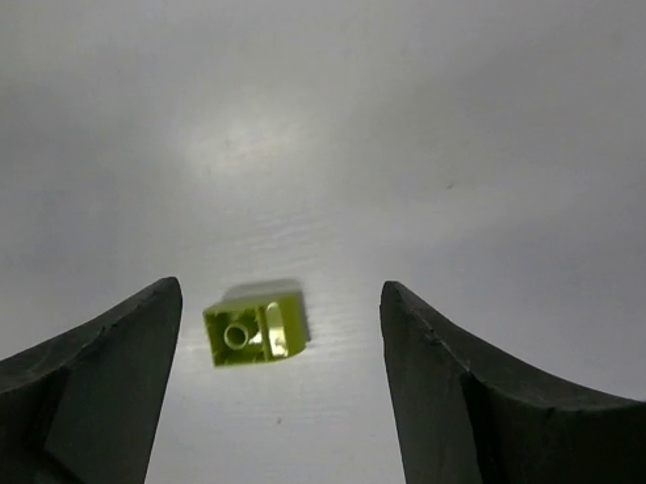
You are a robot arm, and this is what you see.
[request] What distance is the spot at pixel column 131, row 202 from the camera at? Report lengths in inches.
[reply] 11.7 in
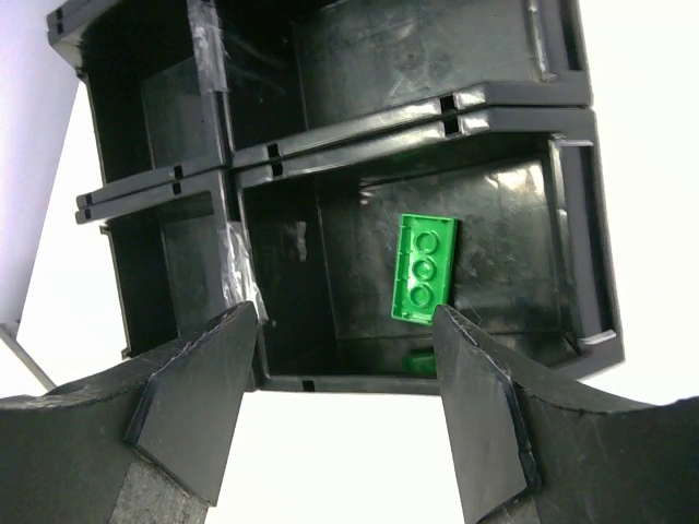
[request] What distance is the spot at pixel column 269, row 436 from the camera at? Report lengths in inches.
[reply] 13.2 in
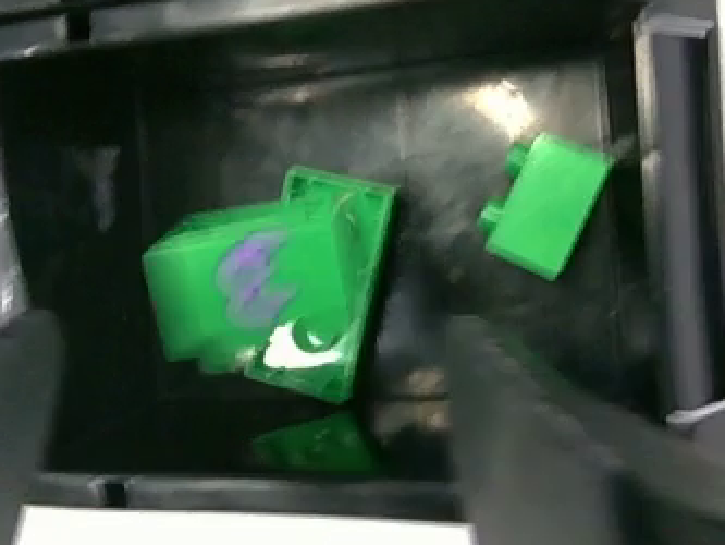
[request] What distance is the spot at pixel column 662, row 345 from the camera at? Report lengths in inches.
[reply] 8.3 in
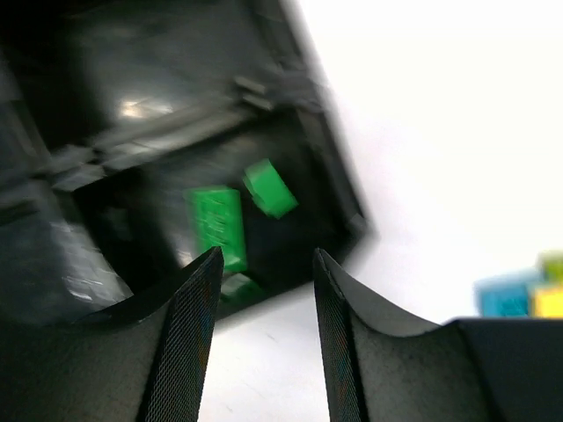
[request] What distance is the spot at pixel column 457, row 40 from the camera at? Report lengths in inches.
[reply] 10.7 in
